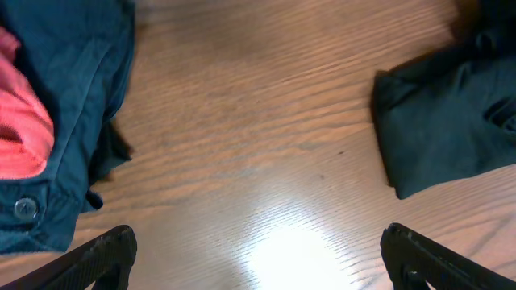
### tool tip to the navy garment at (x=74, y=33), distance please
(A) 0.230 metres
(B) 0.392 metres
(A) 0.230 metres

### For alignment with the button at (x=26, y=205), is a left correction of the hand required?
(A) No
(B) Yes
(B) Yes

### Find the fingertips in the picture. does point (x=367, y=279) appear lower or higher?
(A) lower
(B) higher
(A) lower

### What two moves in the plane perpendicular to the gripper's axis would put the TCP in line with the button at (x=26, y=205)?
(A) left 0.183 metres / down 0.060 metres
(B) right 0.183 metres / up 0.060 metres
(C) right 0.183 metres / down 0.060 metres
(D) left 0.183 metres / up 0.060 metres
(A) left 0.183 metres / down 0.060 metres

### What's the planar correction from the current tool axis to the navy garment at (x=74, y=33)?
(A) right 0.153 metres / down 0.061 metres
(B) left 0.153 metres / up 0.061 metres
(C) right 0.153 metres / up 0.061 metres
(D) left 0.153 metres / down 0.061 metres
(B) left 0.153 metres / up 0.061 metres

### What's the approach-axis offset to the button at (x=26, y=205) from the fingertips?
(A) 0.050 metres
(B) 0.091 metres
(B) 0.091 metres

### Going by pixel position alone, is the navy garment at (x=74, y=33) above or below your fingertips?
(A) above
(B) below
(A) above

